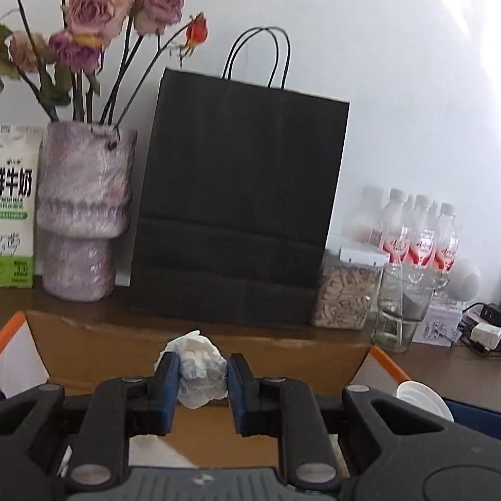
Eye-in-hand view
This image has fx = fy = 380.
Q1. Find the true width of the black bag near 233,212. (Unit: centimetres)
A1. around 25.4 centimetres

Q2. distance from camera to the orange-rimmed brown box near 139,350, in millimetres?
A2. around 325 millimetres

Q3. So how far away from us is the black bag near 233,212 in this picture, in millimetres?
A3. around 502 millimetres

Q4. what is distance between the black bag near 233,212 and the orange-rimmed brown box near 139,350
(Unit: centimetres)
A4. around 24.7 centimetres

